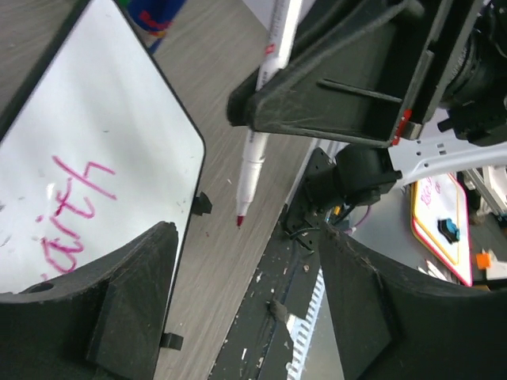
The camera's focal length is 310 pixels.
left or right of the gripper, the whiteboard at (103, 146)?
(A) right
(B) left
(B)
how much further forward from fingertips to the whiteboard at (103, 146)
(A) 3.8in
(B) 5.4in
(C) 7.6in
(A)
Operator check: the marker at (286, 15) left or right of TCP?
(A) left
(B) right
(B)
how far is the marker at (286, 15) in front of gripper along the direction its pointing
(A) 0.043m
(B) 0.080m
(A)
